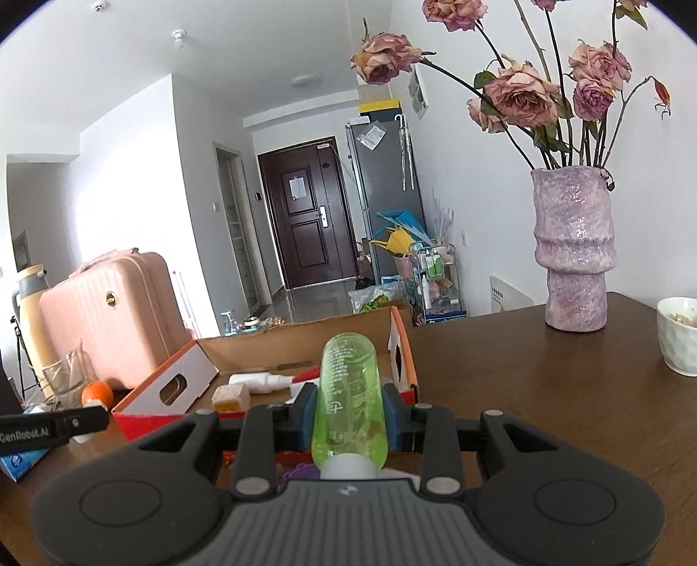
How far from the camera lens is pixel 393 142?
261.5 centimetres

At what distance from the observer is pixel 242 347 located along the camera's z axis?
1.598 ft

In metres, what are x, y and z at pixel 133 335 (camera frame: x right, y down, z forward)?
(-0.353, 0.033, 0.445)

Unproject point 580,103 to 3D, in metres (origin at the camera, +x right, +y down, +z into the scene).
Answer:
(0.267, -0.246, 0.243)

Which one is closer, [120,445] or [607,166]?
[120,445]

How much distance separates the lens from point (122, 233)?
2497 millimetres

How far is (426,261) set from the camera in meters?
1.80

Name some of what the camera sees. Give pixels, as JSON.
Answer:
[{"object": "white bowl", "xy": [680, 340]}, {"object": "green transparent bottle", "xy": [350, 401]}]

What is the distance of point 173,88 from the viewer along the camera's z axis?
207.6 cm

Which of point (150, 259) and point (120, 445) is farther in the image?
point (150, 259)

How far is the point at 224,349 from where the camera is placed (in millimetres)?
491

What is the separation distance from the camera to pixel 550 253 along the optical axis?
15.31 inches

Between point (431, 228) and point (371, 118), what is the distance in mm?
1219

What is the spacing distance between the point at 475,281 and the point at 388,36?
154.9 cm

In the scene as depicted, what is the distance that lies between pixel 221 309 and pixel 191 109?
6.710ft

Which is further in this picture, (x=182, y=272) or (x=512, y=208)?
(x=182, y=272)

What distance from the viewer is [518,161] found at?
2.821ft

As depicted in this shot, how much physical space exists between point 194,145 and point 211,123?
62.8cm
